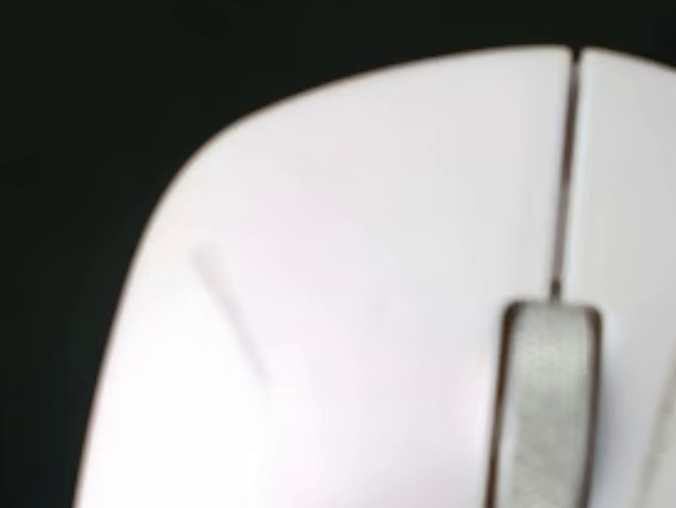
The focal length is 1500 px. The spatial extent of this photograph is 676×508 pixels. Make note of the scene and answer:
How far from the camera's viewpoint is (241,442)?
100 mm

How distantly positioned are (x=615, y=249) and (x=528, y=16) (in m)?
0.037

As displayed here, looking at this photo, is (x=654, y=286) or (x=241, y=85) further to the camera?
(x=241, y=85)

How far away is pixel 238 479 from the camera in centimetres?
9.9

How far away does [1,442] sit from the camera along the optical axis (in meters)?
0.143

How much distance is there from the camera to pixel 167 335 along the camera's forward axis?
10.4cm

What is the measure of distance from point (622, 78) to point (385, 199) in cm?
1.8

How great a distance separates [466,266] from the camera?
0.327 ft

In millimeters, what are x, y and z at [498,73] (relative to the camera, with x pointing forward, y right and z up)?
(103, 11, 12)

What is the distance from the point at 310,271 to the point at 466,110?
0.015 metres

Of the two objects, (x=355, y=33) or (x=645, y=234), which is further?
(x=355, y=33)

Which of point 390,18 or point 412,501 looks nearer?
point 412,501

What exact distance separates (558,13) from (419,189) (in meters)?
0.036

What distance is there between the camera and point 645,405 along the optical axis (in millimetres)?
97

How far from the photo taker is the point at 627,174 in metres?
0.100

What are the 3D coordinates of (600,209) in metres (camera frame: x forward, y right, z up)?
(0.100, 0.018, 0.003)

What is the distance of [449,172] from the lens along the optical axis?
3.99 inches

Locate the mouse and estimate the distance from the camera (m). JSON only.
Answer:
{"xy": [536, 504], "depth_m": 0.095}
